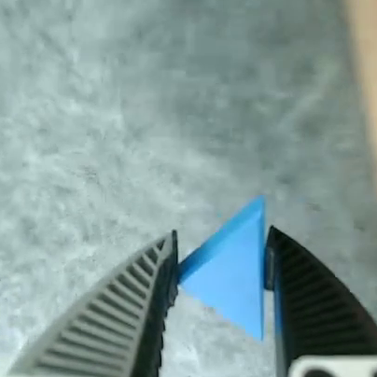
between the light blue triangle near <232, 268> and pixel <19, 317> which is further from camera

Pixel <19, 317>

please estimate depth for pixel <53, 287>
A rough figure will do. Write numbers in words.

Nineteen centimetres

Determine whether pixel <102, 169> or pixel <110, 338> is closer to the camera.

Pixel <110, 338>

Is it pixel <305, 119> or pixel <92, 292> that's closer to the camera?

Pixel <92, 292>

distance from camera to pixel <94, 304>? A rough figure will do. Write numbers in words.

Ten centimetres

